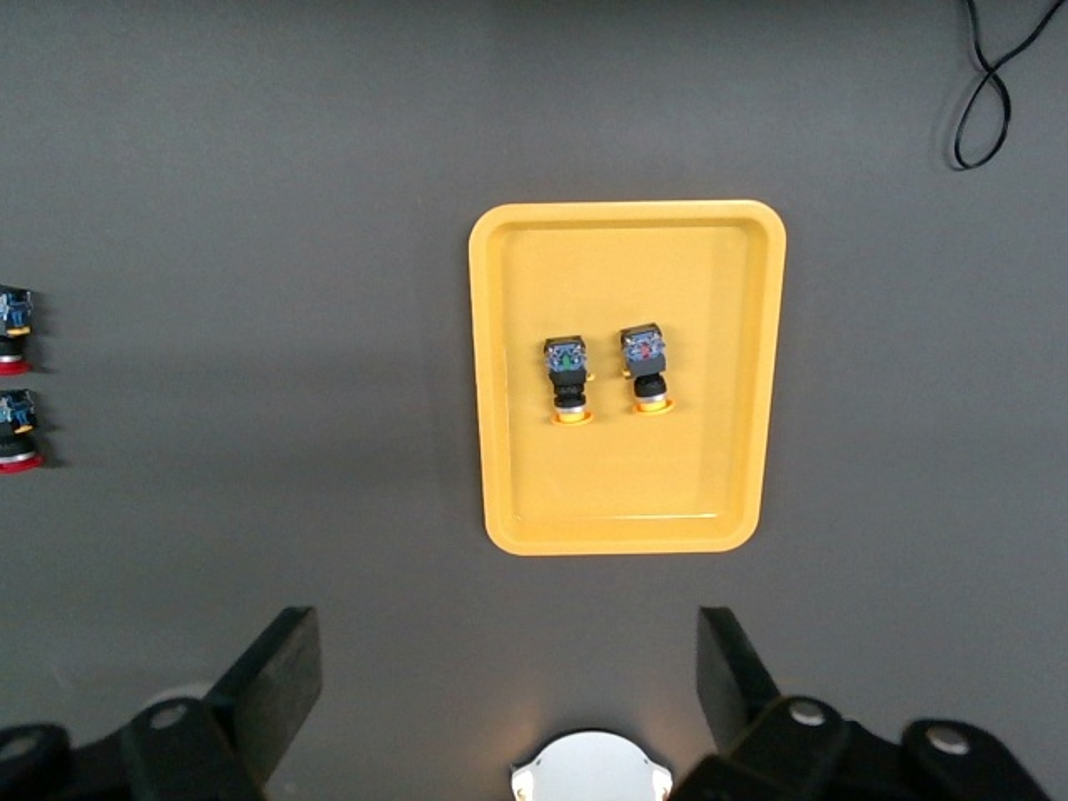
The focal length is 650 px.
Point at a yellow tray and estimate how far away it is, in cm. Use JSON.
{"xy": [628, 483], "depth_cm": 64.3}
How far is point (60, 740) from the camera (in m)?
0.099
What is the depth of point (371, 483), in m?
0.648
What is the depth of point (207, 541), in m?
0.674
